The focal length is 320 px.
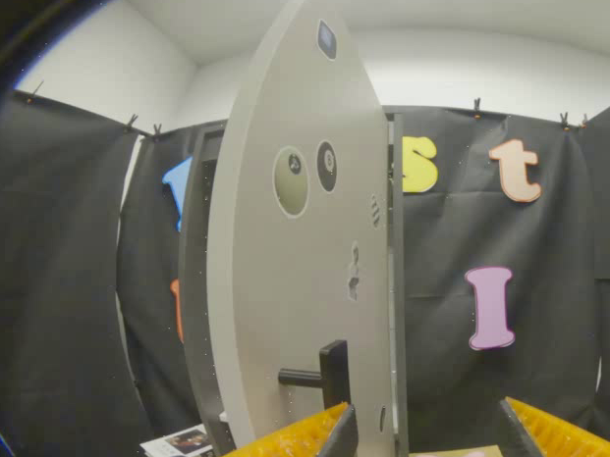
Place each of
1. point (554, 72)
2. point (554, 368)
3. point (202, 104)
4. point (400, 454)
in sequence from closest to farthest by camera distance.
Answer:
1. point (400, 454)
2. point (554, 368)
3. point (554, 72)
4. point (202, 104)

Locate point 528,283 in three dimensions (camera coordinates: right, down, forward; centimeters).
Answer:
(69.0, 18.3, 79.3)

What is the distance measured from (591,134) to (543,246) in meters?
0.507

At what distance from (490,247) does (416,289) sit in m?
0.287

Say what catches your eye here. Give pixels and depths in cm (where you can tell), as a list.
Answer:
- shoe cabinet door (303, 317)
- black lever handle (327, 378)
- printed card (182, 442): 66.5 cm

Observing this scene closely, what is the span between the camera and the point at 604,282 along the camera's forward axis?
639mm

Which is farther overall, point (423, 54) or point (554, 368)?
point (423, 54)

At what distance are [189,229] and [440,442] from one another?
109.9 centimetres

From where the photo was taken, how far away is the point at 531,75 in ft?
3.308

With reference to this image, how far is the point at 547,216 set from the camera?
793 mm

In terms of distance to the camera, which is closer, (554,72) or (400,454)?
(400,454)

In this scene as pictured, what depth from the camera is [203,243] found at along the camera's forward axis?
0.600m

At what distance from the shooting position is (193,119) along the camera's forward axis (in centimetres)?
162.3

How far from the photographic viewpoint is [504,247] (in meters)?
0.848

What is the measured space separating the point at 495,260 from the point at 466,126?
1.826 feet

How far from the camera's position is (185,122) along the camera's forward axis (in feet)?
5.347

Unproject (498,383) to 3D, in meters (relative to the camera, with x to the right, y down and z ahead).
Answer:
(0.604, 0.582, 0.767)

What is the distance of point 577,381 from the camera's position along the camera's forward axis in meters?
0.623
